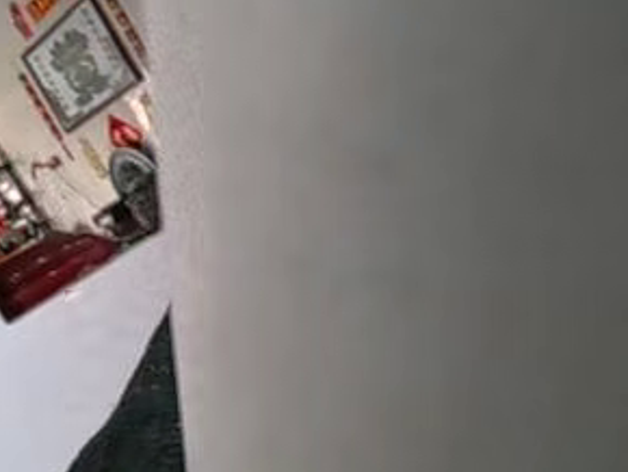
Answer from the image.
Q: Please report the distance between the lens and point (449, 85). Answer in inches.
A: About 1.9 inches
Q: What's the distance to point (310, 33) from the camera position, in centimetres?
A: About 5.0 centimetres
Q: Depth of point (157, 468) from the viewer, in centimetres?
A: About 7.1 centimetres
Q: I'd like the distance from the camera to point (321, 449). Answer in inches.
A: About 2.3 inches
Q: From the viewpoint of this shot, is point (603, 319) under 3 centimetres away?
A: Nope
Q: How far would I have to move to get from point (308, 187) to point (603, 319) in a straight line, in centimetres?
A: About 1.9 centimetres
